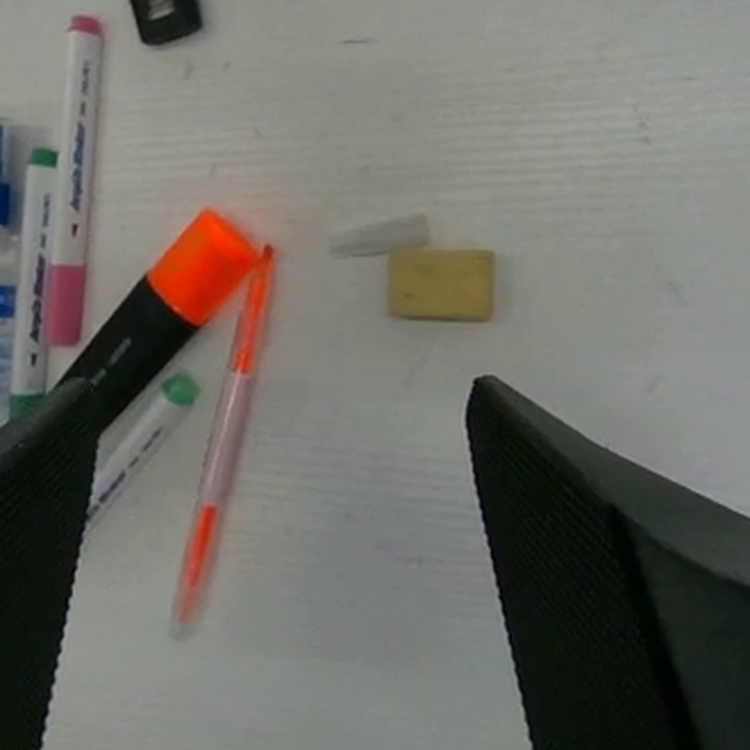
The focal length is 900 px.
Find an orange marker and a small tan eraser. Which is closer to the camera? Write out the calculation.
Orange marker: at (235, 401), depth ≈ 31.1 cm
Small tan eraser: at (437, 282), depth ≈ 28.2 cm
Comparison: 28.2 < 31.1
Closer: small tan eraser
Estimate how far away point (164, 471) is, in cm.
32.4
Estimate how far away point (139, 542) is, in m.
0.327
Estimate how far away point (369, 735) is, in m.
0.300
